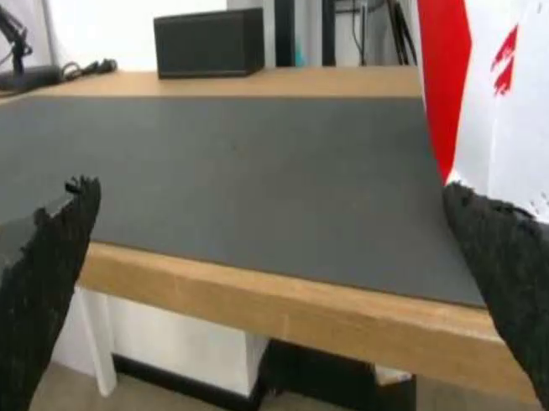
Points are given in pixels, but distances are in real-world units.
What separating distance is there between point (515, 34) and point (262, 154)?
26.3 cm

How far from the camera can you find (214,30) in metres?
0.795

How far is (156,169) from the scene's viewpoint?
41.0cm

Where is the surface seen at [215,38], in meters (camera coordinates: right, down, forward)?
(-0.116, -0.246, 0.798)

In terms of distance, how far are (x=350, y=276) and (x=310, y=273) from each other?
0.023 meters

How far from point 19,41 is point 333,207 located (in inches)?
35.79

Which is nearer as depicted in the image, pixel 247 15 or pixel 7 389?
pixel 7 389

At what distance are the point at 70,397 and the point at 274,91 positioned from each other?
1.085 meters

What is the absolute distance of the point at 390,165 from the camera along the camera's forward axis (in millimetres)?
389

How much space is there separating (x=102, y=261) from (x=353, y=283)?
0.570 ft

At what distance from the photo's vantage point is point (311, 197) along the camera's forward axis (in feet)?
1.117

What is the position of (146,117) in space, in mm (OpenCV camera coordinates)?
(-185, -95, 583)

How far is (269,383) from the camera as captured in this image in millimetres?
1268

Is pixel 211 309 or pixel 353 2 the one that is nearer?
pixel 211 309

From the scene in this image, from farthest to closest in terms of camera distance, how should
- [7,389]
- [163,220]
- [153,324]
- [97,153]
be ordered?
[153,324], [97,153], [163,220], [7,389]

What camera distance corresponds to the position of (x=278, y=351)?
1.320m

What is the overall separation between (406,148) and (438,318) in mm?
224

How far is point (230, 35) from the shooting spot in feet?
2.584

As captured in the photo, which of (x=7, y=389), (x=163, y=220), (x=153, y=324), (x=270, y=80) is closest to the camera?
(x=7, y=389)

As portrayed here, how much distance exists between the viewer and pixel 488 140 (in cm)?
21.5

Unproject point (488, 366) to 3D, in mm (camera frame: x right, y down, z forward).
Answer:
(103, 59, 211)

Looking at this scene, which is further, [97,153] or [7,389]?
[97,153]

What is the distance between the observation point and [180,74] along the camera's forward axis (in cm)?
84.5
